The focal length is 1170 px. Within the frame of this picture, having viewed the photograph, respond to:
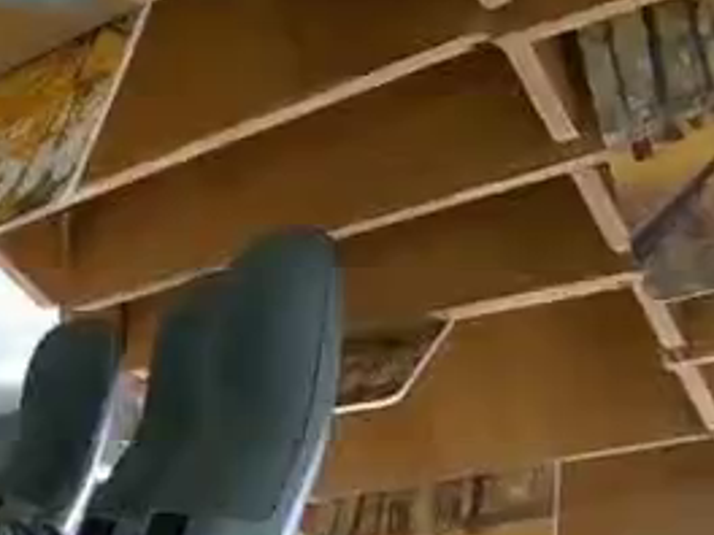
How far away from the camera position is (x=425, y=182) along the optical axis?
19.3 centimetres

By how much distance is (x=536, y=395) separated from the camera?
251 mm

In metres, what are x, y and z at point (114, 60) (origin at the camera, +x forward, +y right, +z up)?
(0.164, -0.034, 0.029)

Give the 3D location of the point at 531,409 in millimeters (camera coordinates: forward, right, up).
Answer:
(251, 35, -30)

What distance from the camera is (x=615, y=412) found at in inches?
9.56

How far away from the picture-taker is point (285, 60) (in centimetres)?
18.0

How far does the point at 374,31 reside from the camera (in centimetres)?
17.4

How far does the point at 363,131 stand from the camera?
20.2 cm

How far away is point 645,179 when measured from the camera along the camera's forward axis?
0.583 ft

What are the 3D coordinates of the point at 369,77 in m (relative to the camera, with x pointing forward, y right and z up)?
(0.172, 0.001, 0.027)

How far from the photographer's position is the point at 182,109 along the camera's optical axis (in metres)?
0.187

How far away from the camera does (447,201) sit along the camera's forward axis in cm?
19.2
